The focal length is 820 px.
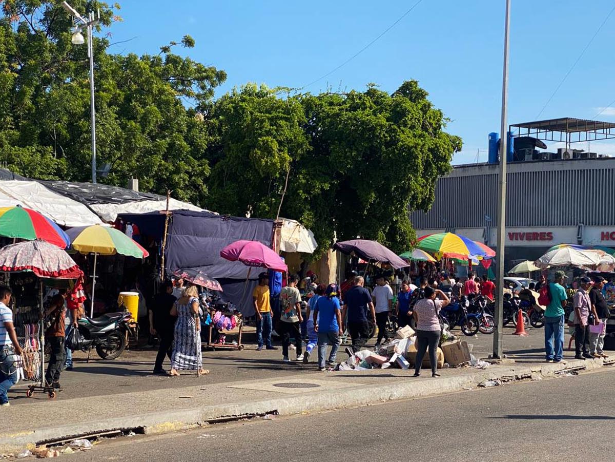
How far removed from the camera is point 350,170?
2878cm

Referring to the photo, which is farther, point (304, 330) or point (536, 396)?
point (304, 330)

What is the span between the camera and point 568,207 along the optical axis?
5115 cm

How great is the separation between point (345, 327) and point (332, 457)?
10550mm

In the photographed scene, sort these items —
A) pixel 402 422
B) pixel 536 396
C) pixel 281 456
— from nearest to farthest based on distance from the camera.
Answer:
pixel 281 456, pixel 402 422, pixel 536 396

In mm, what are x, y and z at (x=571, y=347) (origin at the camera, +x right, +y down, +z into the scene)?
(6710, 2967, 20890)

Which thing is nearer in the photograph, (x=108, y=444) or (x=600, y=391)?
(x=108, y=444)

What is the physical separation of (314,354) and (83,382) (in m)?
6.18

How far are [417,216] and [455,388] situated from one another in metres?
44.9

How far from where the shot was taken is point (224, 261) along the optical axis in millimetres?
20344

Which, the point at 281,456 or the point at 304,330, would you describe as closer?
the point at 281,456

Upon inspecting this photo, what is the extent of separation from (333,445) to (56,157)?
24441 mm

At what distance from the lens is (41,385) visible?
40.4 feet

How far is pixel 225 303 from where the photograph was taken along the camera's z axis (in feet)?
65.1

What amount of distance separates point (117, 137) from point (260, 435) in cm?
2330

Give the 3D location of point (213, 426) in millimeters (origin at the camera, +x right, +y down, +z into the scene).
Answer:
(-1198, 2498, 10581)

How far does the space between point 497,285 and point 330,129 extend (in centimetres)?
1336

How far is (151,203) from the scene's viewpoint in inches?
852

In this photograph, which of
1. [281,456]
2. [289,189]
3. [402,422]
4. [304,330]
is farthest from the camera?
[289,189]

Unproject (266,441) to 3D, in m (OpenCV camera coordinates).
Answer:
(-0.46, 2.37, 9.32)

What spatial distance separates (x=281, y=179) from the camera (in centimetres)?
2925

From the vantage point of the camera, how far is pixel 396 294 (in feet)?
95.4

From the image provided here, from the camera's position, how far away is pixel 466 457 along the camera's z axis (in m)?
8.24
